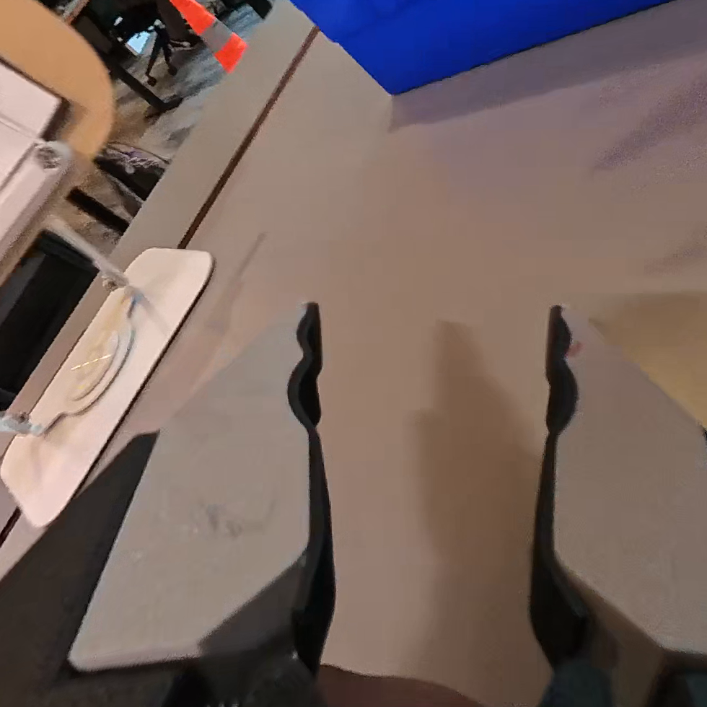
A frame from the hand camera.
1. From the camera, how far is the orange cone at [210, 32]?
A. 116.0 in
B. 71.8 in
B.
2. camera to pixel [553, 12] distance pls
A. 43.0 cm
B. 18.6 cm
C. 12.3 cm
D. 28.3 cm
D.
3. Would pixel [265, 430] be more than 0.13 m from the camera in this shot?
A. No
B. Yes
A.
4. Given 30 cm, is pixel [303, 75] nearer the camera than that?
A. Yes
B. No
B.
